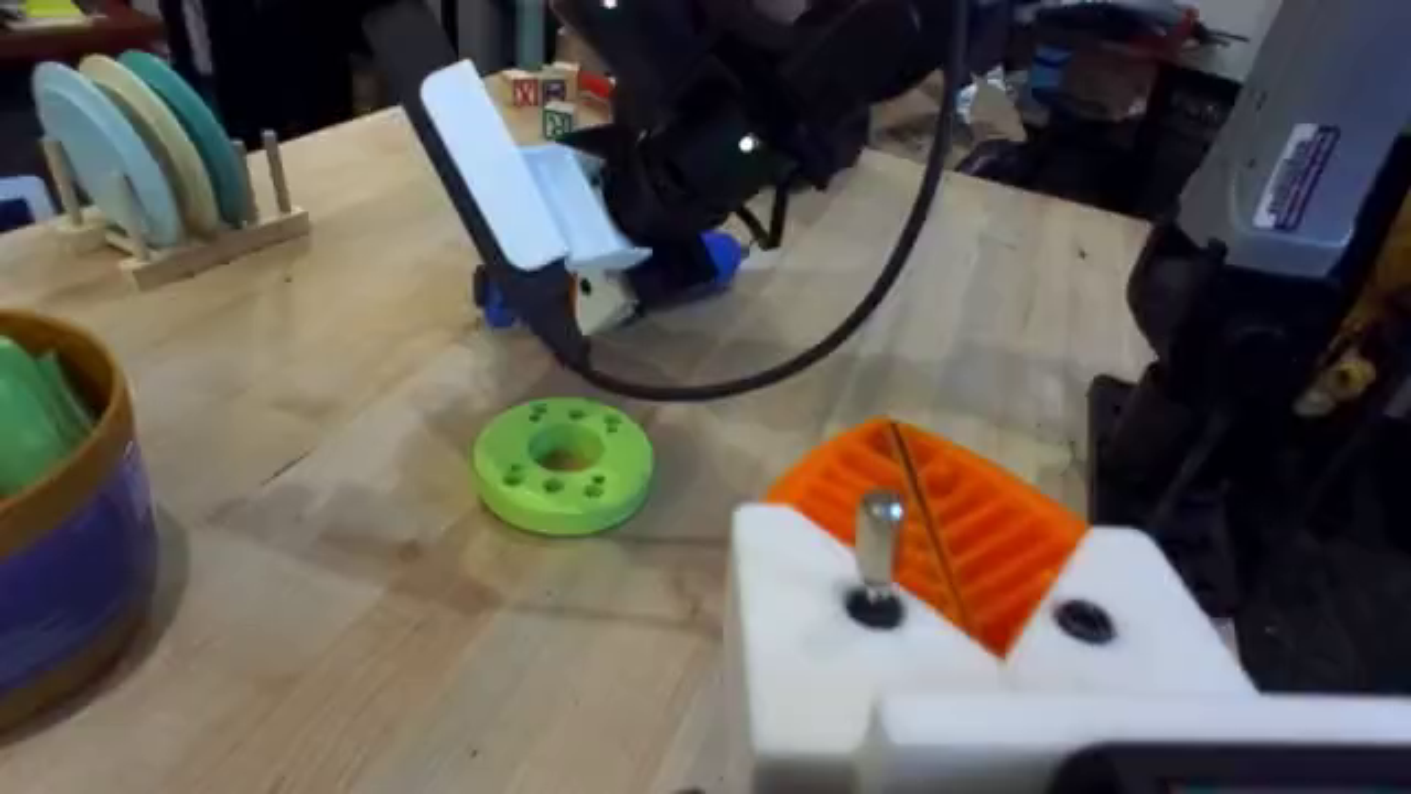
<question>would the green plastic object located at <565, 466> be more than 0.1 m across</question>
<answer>no</answer>
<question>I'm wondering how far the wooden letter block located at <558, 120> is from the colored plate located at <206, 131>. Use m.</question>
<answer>0.368 m</answer>
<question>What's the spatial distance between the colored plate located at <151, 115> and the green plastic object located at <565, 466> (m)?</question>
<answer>0.329 m</answer>
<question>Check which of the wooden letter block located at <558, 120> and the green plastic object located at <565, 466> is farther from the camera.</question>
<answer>the wooden letter block</answer>
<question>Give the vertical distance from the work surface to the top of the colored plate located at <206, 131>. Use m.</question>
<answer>0.118 m</answer>
